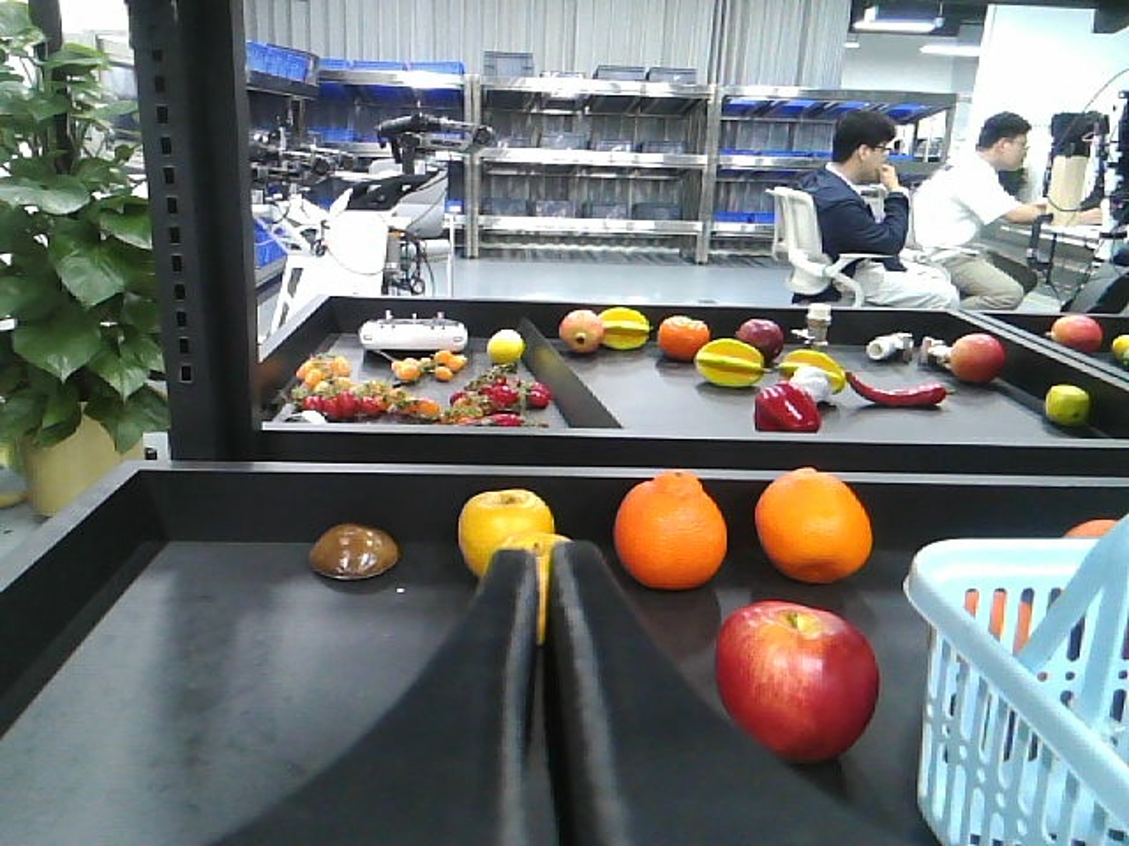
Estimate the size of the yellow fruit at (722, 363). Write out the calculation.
True span ≈ 10.2 cm
Edge pixels: (695, 363), (762, 363)
Span in the image = 762 - 695 = 67 px
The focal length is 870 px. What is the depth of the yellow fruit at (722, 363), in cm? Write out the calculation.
Depth = focal length · true span / span in the image = 870 · 10.2 / 67 = 132.4 cm
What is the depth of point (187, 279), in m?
0.79
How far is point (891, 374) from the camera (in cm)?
146.0
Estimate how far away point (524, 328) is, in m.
1.54
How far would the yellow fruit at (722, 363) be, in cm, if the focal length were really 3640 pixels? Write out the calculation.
Depth = focal length · true span / span in the image = 3640 · 10.2 / 67 = 554.1 cm
